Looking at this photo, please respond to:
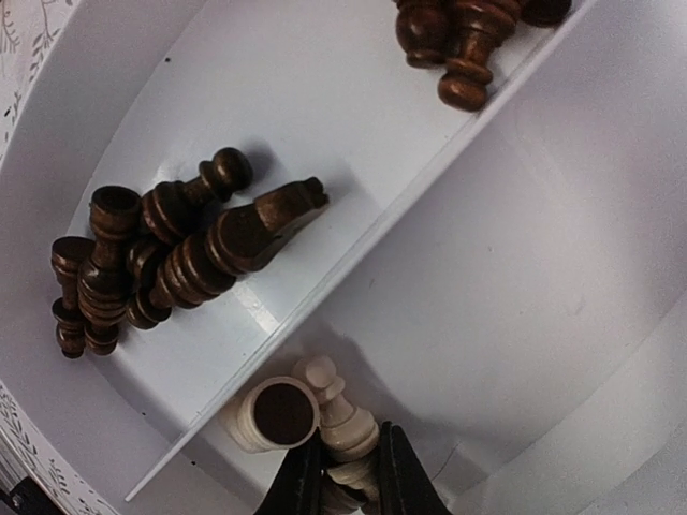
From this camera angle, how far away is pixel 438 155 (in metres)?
0.077

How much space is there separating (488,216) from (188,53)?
8.9 centimetres

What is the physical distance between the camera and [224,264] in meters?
0.078

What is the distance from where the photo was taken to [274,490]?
0.063m

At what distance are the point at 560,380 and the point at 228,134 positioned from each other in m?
0.110

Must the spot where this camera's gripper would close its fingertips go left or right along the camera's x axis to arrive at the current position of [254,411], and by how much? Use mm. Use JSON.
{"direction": "left", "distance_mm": 21}

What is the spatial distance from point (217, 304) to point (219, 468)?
0.065 meters

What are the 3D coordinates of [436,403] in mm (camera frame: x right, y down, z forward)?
(25, 40, 92)

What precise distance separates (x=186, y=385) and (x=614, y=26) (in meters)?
0.164

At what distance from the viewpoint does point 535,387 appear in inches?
3.41

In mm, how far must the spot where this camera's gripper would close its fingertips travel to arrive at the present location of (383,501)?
32

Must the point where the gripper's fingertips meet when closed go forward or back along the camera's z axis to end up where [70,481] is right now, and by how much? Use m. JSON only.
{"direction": "forward", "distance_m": 0.046}

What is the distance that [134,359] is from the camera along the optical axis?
0.351ft

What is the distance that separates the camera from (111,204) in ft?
0.245

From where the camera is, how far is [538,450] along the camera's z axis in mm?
86

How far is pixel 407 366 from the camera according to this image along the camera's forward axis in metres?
0.091

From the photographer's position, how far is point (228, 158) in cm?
7.9

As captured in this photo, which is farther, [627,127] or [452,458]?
[452,458]

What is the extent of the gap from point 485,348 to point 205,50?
10.7 cm

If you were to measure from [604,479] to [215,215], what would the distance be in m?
0.118

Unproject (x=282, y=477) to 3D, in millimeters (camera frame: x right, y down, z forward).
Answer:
(-13, 48, 68)

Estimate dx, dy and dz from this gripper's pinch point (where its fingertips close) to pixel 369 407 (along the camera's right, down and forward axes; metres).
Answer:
(0.005, -0.010, 0.002)

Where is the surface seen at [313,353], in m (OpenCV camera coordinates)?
(-0.008, 0.026, 0.094)
